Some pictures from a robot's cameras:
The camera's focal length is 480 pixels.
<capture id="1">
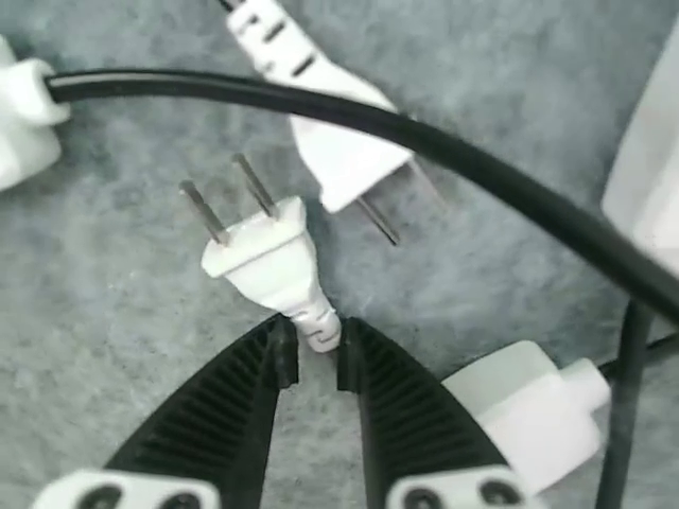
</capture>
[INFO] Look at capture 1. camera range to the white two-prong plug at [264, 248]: 9 centimeters
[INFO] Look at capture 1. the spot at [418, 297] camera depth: 12 centimeters
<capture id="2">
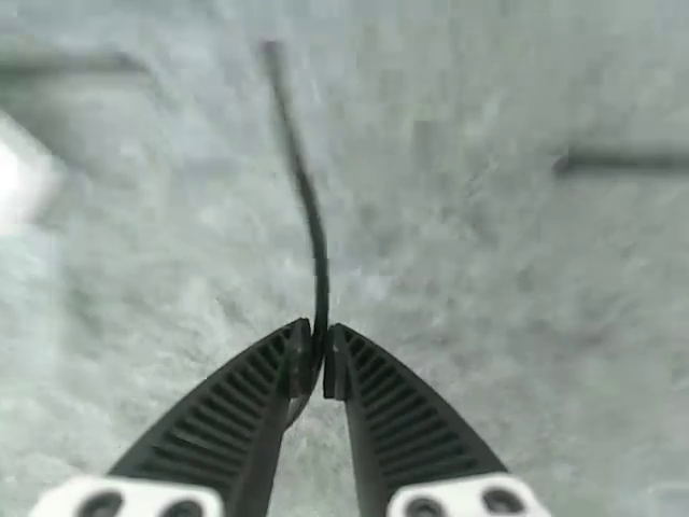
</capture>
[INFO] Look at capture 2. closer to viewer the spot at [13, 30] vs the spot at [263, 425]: The spot at [263, 425]
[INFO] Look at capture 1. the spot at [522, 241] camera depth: 11 centimeters
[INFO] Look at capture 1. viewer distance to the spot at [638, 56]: 9 centimeters
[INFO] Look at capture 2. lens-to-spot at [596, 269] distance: 16 centimeters
